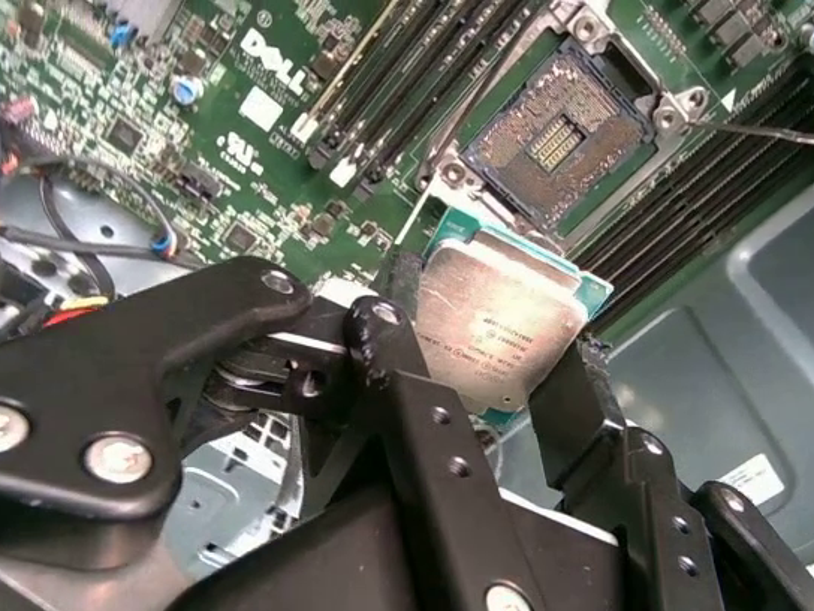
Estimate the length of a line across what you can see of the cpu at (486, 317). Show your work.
Real size: about 4.1 cm
Edges: (419, 280), (559, 358)
Size in the image = sqrt((559 - 419)^2 + (358 - 280)^2) = 160 px
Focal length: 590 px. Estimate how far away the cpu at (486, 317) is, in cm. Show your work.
Distance = focal length * real size / size in the image = 590 * 4.1 / 160 = 15.1 cm
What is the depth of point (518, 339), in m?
0.149
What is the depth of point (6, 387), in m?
0.062
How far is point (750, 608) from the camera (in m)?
0.099
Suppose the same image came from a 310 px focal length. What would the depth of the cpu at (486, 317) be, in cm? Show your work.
Distance = focal length * real size / size in the image = 310 * 4.1 / 160 = 7.9 cm
